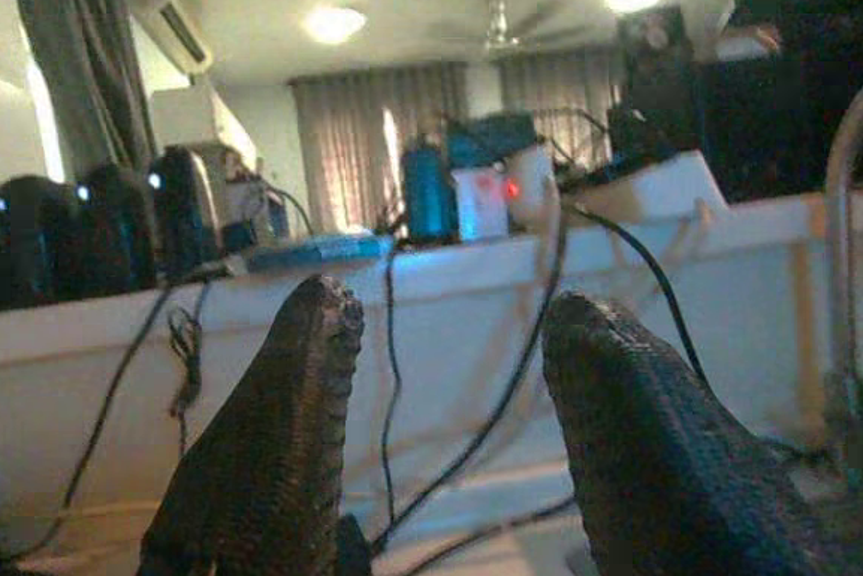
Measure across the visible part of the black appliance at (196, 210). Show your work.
True size: about 5.4 cm
Edge pixels: (158, 216), (218, 207)
Size in pixels = sqrt((218 - 158)^2 + (216 - 207)^2) = 61 px
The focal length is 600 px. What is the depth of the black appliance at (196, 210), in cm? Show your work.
Depth = focal length * true size / size in pixels = 600 * 5.4 / 61 = 53.1 cm
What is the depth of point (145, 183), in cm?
53.4
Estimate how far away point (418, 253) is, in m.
0.475
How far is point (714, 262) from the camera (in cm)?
50.6
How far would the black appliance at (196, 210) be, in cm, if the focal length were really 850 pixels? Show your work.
Depth = focal length * true size / size in pixels = 850 * 5.4 / 61 = 75.2 cm
